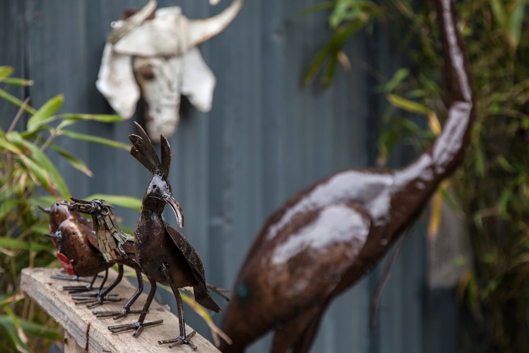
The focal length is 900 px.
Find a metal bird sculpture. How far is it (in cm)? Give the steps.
Pixel: (164, 240)
Edges: (135, 123), (180, 343)
Apparent size = √((180 − 135)² + (343 − 123)²) = 225 px
Physical size ≈ 22.3 cm
Distance from the camera = focal length × physical size / apparent size = 900 × 22.3 / 225 = 89.2 cm
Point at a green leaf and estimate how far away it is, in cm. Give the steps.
Pixel: (81, 117)
Edges: (42, 122), (122, 118)
Apparent size = √((122 − 42)² + (122 − 118)²) = 80 px
Physical size ≈ 11.8 cm
Distance from the camera = focal length × physical size / apparent size = 900 × 11.8 / 80 = 132.8 cm
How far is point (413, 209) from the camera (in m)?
1.440
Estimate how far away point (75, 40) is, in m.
1.502
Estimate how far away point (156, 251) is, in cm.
88.6
